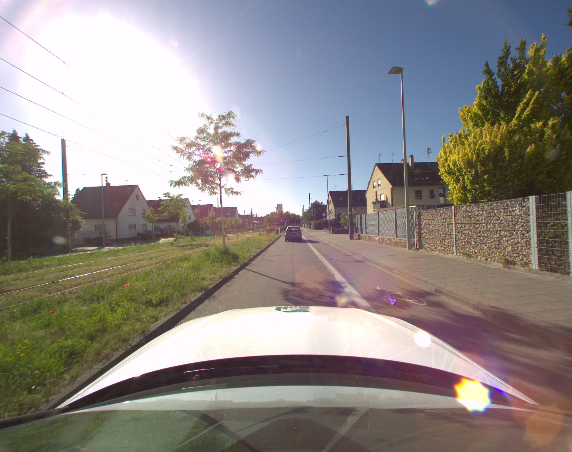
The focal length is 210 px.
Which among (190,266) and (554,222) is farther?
(190,266)

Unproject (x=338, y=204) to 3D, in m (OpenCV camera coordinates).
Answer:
(12.98, -5.40, 57.06)

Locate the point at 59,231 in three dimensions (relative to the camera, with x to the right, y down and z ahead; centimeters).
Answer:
(-2245, 63, 2087)

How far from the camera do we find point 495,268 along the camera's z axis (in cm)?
579

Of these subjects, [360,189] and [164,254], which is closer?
[164,254]

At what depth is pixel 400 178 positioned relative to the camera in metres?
32.2

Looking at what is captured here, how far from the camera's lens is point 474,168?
7453 millimetres

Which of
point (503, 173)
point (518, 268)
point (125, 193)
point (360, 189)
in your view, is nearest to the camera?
point (518, 268)

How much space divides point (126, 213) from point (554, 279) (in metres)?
46.0

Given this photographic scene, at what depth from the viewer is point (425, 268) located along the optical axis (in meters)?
6.54

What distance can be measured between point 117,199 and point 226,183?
3717 centimetres

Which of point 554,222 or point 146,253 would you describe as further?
point 146,253

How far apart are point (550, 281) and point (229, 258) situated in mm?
8745

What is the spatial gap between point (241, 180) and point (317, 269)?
18.9ft

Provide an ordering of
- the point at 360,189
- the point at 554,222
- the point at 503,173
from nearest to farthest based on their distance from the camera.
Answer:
the point at 554,222 < the point at 503,173 < the point at 360,189

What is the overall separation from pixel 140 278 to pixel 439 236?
1065 cm

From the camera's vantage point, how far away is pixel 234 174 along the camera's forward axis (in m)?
9.39

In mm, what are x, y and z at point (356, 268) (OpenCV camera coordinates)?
(2325, 1517, 7427)

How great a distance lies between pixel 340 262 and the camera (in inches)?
348

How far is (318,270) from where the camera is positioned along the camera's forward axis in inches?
288

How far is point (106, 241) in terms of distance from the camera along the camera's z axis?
2618 centimetres

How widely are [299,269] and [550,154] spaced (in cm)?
869

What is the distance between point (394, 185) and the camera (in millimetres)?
30793
